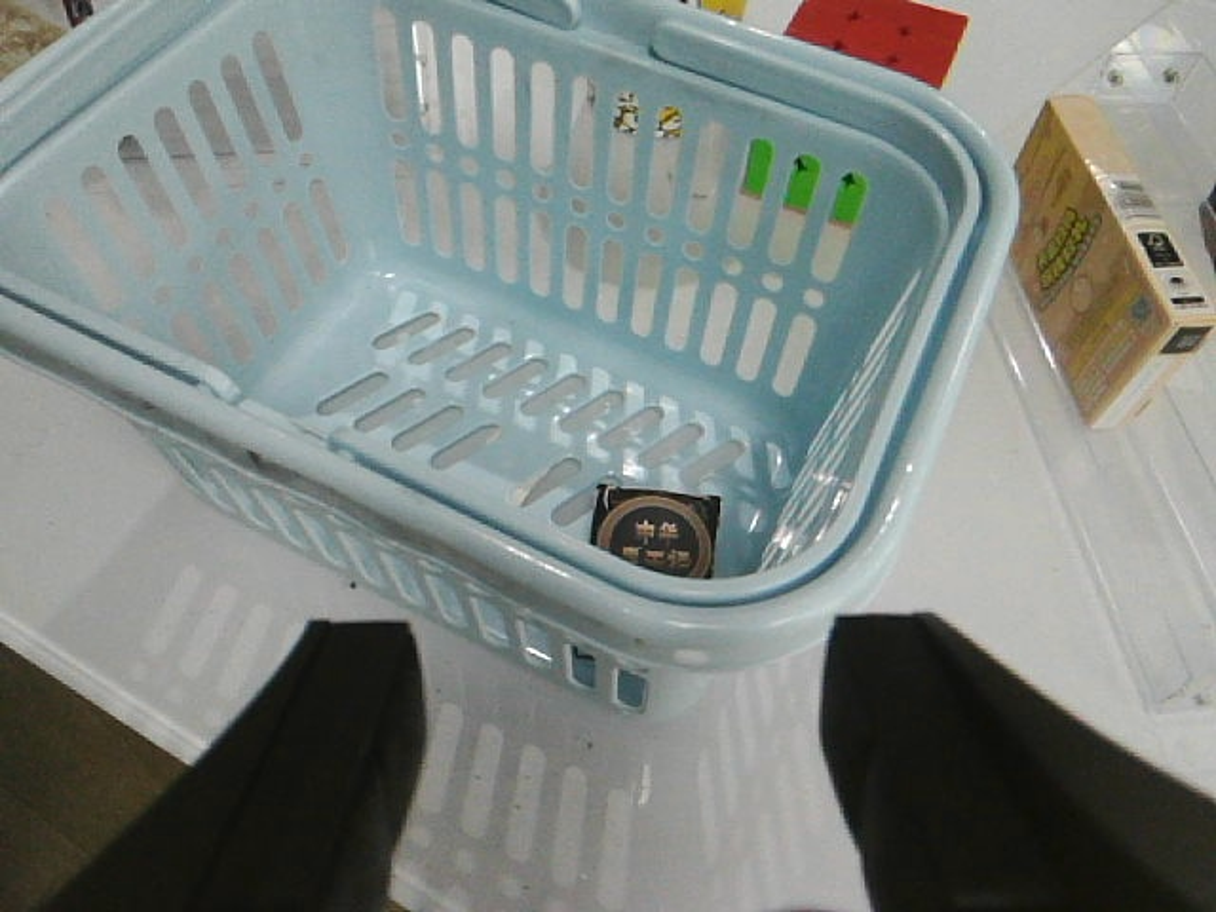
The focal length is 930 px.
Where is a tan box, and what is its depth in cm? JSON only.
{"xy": [1121, 304], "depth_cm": 43.9}
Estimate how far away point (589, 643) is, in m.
0.233
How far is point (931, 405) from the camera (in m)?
0.255
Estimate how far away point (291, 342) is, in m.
0.472
